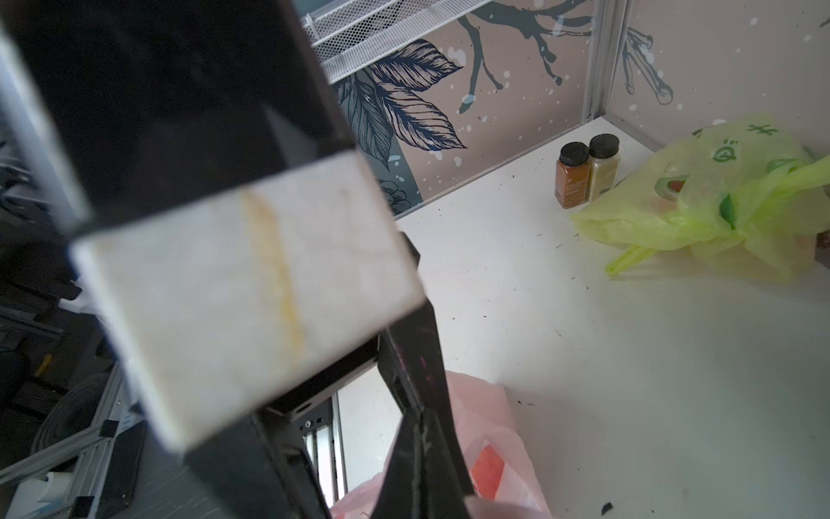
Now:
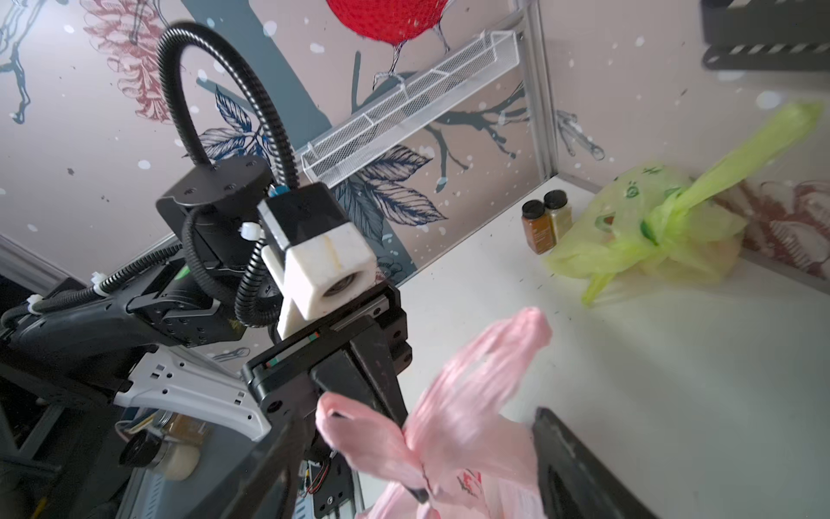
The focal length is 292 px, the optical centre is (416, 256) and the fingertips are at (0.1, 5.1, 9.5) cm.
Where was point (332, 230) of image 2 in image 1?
[287, 177]
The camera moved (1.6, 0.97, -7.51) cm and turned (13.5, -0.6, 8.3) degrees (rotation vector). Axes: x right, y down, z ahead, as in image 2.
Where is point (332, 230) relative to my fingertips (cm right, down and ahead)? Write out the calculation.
Same point in image 1: (287, 177)
Lens distortion: small
With the camera's turn undone = (287, 177) rotated by (-13.5, 0.6, -8.3) degrees = (289, 266)
Parallax in x = 289 - 332 = -43 px
Pixels from centre = 289 - 416 = -127 px
Depth = (focal length * move right - pixels from centre * move ahead) / parallax = (292 * 1.6 - (-127) * (-7.51)) / (-43) = (467.2 - 953.77) / (-43) = -486.57 / (-43) = 11.3 cm
Right of the camera = (x - centre x) * depth / focal length = (332 - 416) * 11.3 / 292 = -3.3 cm
Down from the camera = (y - centre y) * depth / focal length = (230 - 256) * 11.3 / 292 = -1.0 cm
Offset = (right, down, depth) - fingertips = (-3.3, -1.0, 11.3) - (0.1, 5.1, 9.5) = (-3.4, -6.1, 1.8) cm
Between the fingers? no
